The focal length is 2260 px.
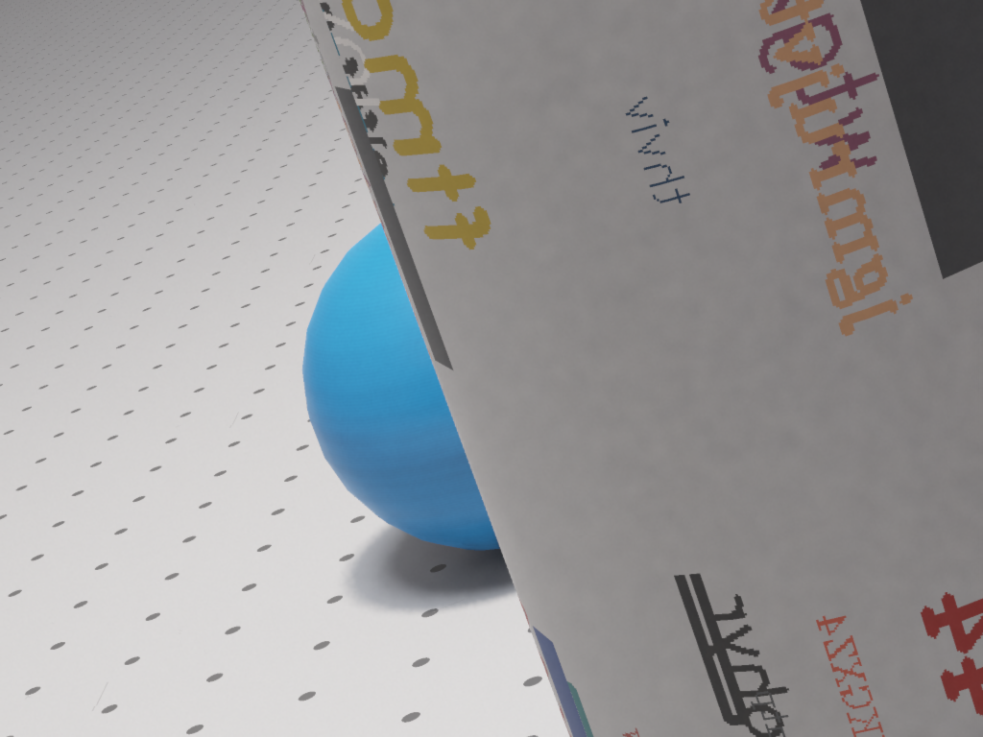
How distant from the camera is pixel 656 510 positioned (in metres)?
0.203

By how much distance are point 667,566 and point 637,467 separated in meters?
0.010

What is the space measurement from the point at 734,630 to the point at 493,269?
39mm

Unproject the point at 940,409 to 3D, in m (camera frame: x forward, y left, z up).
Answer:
(0.195, -0.039, -0.004)

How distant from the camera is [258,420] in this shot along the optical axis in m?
0.573

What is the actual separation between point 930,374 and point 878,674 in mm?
28

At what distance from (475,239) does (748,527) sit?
0.116 ft

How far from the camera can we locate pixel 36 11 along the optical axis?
7.872ft

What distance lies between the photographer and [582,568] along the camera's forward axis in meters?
0.213

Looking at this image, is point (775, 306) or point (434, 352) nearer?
point (775, 306)

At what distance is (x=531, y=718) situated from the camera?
354 mm

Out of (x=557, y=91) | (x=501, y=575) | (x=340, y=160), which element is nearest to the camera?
(x=557, y=91)

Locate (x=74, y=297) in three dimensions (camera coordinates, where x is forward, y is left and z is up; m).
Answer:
(0.812, 0.150, 0.025)

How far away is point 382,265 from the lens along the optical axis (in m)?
0.401

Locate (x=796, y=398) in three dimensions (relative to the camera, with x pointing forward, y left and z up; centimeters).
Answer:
(19.4, -2.6, -0.3)

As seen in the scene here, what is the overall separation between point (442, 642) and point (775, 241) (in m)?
0.216

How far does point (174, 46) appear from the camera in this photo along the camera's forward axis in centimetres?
155.0

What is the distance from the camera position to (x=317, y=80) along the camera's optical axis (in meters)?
1.141

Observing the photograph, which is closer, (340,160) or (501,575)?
(501,575)

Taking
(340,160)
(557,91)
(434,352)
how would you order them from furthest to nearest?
1. (340,160)
2. (434,352)
3. (557,91)

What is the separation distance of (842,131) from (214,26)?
1435 mm

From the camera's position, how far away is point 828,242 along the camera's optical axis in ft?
0.624

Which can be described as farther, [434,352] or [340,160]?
[340,160]
